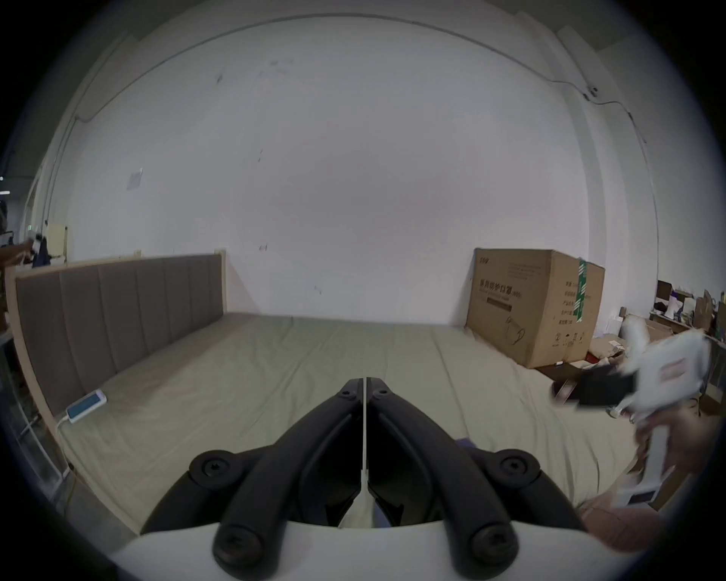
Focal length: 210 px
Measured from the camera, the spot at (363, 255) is 46.4 in away.
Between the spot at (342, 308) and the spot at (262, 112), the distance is 54.7 in.
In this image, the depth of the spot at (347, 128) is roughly 41.0 in.
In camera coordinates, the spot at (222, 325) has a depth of 37.0 in.
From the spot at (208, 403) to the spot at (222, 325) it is 25.2 in.
